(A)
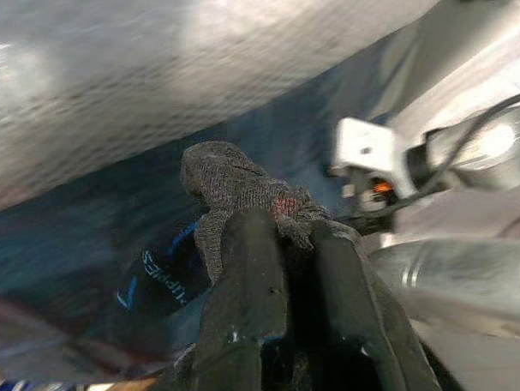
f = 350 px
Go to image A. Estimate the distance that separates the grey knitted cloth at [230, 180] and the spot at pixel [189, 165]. 2.9 cm
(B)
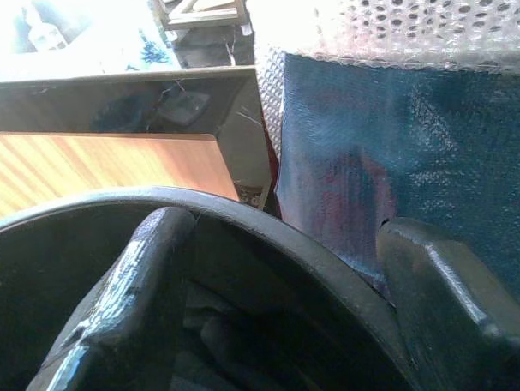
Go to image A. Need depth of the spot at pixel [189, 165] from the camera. 13.8 cm
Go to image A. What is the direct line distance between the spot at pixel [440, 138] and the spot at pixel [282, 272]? 26.2 cm
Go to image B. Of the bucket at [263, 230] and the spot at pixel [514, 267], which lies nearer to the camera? The bucket at [263, 230]
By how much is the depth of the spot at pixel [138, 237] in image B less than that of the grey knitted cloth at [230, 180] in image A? 4.0 cm
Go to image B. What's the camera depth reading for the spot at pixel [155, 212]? 9.4 cm
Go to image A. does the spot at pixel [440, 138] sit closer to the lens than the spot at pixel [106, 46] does No
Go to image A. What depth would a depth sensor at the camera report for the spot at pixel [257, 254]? 6.9 cm
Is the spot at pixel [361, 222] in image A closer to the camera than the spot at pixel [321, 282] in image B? No
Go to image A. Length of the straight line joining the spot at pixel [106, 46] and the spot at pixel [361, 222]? 24.2 cm
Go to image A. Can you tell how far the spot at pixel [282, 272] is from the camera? 6.6 cm
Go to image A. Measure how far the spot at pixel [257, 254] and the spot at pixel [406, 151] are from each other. 26.5 cm
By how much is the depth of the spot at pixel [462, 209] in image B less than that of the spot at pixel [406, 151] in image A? 6.3 cm
